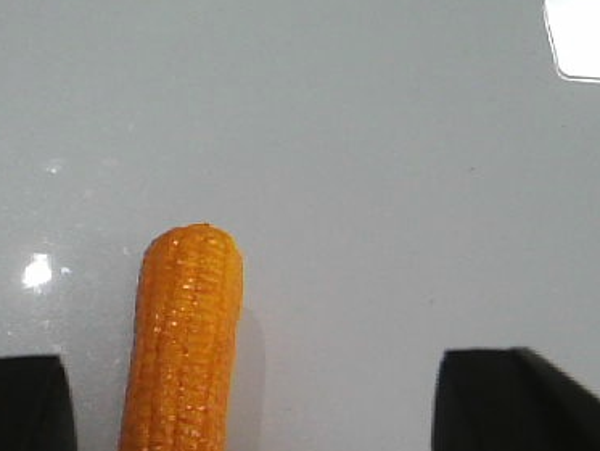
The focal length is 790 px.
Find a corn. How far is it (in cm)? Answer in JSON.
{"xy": [192, 277], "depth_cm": 32.1}
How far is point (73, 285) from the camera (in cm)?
36.9
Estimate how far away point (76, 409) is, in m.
0.334
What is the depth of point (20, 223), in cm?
38.8
